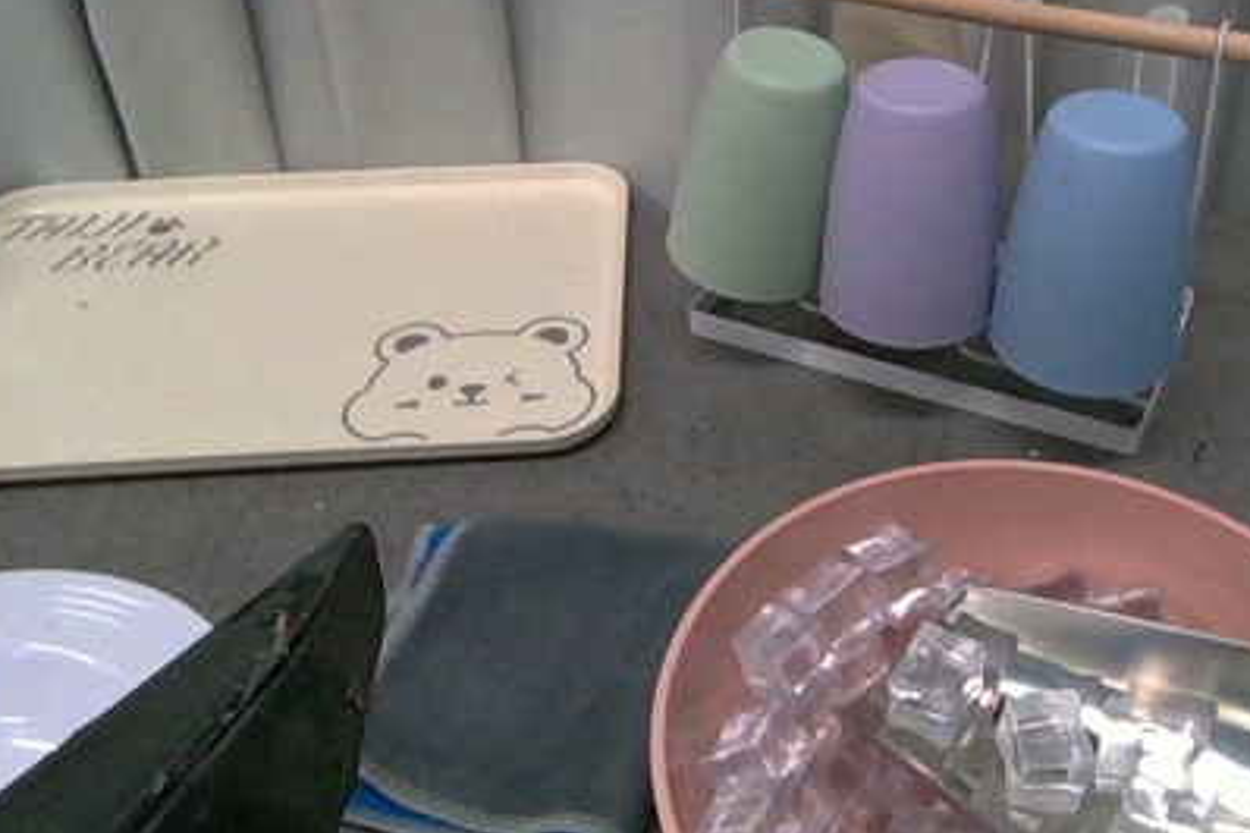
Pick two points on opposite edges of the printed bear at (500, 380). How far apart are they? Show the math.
True size ≈ 10.4 cm
Opposite edges: (367, 387), (583, 376)
Apparent size = √((583 - 367)² + (387 - 376)²) = 216 px
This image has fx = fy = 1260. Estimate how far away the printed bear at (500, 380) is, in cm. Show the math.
Distance = focal length · true size / apparent size = 1260 · 10.4 / 216 = 60.7 cm
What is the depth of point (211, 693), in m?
0.078
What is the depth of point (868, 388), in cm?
60.5
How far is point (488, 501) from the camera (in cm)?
53.7
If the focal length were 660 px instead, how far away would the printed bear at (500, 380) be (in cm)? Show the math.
Distance = focal length · true size / apparent size = 660 · 10.4 / 216 = 31.8 cm
